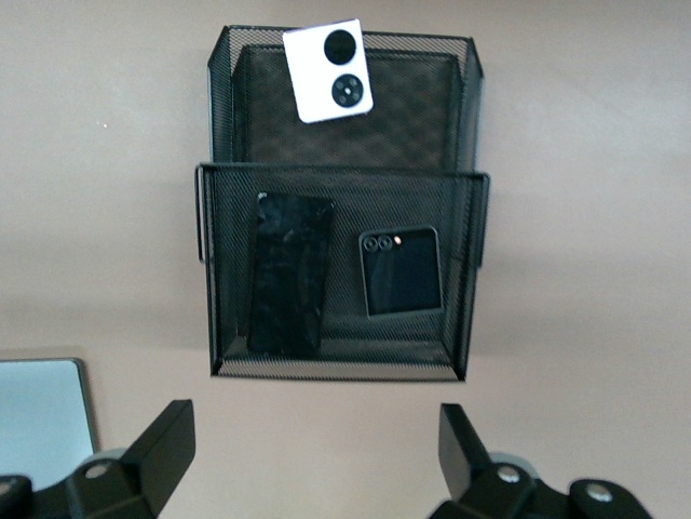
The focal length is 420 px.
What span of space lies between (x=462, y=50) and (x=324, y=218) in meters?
0.243

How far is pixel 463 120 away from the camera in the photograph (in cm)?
42.6

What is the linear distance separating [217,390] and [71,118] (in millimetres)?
385

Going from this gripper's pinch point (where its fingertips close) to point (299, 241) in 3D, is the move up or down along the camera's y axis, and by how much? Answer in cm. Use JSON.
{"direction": "up", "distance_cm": 7.8}

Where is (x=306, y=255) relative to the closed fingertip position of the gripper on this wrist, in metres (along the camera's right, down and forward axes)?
(-0.028, -0.065, 0.223)

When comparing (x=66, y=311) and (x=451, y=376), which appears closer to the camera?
(x=451, y=376)

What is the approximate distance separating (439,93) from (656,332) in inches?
17.20

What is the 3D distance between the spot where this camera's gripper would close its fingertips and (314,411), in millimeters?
445

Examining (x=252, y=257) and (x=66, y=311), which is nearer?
(x=252, y=257)

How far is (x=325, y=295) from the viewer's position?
0.406m

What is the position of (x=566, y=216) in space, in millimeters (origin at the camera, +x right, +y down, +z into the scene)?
(278, -57, 529)

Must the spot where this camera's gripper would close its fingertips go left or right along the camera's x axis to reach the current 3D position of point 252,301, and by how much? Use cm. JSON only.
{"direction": "left", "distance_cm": 8.0}

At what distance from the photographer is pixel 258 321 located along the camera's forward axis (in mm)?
401

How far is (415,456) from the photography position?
60.1cm

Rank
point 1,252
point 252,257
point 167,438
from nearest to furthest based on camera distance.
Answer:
point 167,438 < point 252,257 < point 1,252

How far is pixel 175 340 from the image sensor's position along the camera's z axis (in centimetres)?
55.3

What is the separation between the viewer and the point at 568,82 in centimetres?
49.5

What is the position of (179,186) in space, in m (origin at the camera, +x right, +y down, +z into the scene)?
(-0.206, -0.091, 0.510)

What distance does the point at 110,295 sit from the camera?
1.761 ft

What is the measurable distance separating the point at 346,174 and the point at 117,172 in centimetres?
30.7

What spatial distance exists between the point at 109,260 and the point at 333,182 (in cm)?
33.2

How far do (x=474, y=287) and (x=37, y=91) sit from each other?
53.7 cm

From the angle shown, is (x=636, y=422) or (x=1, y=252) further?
(x=636, y=422)

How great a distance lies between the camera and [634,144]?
51.1 cm

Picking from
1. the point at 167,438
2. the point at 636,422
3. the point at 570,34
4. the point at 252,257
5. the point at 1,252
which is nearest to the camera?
the point at 167,438

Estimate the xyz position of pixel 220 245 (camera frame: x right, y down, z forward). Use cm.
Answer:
(-12.1, -1.4, 39.6)

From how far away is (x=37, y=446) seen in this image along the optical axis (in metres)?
0.572
